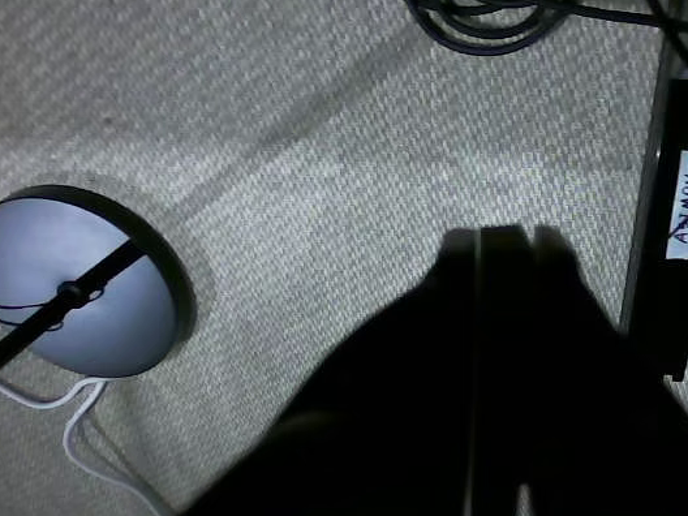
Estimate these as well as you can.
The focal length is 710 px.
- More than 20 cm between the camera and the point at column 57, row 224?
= yes
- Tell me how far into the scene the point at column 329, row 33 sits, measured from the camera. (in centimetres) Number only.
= 38.8
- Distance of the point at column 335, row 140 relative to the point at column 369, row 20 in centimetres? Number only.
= 7.0
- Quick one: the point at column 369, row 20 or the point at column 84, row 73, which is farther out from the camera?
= point at column 84, row 73
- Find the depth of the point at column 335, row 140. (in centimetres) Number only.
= 41.8
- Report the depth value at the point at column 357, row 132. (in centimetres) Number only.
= 41.0
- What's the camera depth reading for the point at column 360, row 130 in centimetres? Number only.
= 40.9
